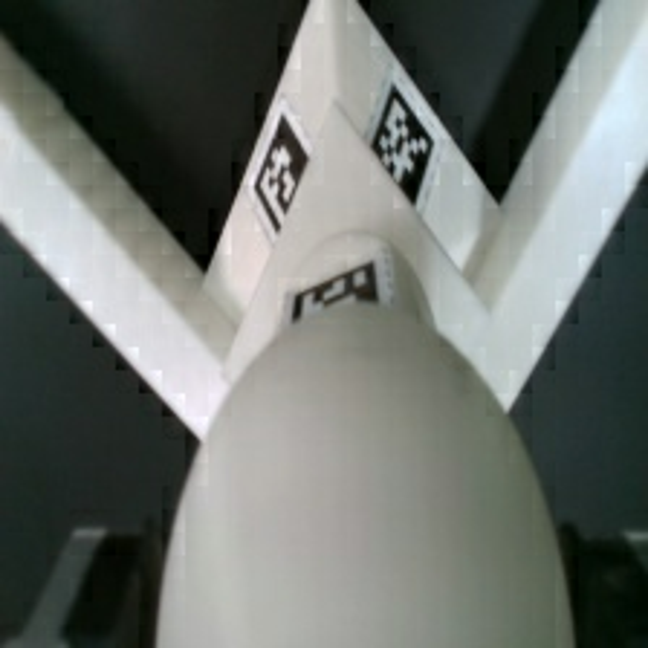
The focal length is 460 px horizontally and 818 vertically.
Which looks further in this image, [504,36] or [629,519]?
[629,519]

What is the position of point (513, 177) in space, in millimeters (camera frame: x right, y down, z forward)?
(74, -32, 184)

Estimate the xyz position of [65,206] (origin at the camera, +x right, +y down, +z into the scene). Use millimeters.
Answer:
(-91, -22, 158)

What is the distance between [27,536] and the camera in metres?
0.222

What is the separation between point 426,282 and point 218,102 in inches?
3.84

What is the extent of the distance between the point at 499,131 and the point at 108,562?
161 millimetres

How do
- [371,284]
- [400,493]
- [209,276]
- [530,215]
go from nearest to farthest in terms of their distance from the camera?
[400,493], [371,284], [530,215], [209,276]

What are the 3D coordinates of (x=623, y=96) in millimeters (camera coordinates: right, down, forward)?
(95, -40, 147)

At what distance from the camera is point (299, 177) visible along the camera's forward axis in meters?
0.168

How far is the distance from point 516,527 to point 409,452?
1.7cm

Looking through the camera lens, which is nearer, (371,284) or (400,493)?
(400,493)

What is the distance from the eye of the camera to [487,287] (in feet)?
0.560

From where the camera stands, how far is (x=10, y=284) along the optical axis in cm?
19.7

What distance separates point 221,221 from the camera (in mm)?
189

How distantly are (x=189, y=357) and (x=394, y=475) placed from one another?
4.85 inches

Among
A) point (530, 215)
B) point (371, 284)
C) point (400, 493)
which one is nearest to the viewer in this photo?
point (400, 493)

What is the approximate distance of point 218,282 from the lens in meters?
0.185

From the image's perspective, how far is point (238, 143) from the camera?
7.20 inches

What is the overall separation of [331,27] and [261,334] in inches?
2.72

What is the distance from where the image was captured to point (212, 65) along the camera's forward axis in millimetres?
177

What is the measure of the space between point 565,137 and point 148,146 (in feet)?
0.514

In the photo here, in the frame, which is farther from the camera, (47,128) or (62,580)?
(47,128)

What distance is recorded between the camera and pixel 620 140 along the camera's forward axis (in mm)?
150
